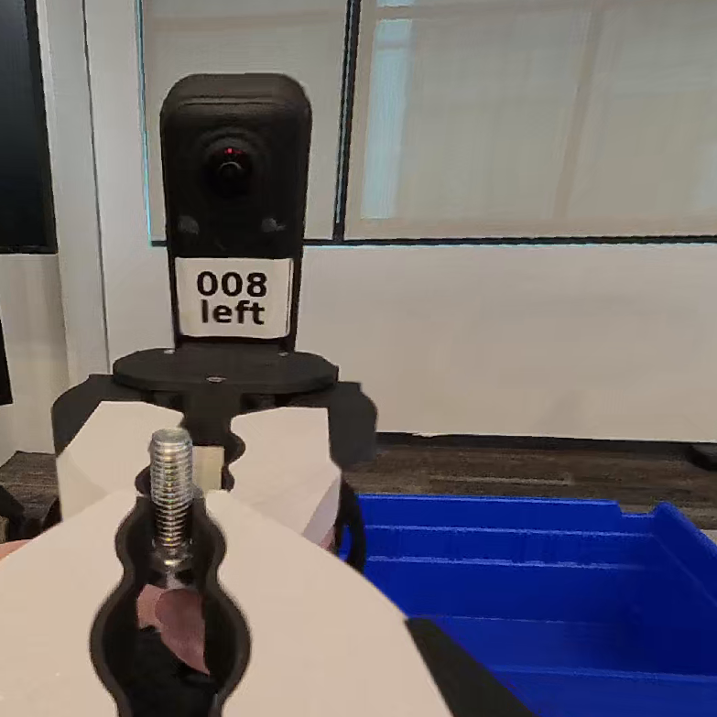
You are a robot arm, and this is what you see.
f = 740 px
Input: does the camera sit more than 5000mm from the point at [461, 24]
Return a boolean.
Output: false
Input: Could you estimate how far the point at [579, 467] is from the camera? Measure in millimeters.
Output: It's roughly 2986mm from the lens.
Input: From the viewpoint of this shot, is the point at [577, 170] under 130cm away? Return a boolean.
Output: false
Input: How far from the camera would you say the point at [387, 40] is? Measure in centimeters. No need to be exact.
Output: Depth: 287cm.
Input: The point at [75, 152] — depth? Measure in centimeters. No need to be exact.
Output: Close to 260cm.
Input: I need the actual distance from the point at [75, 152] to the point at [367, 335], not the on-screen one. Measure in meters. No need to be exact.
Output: Best guess: 1.24m.
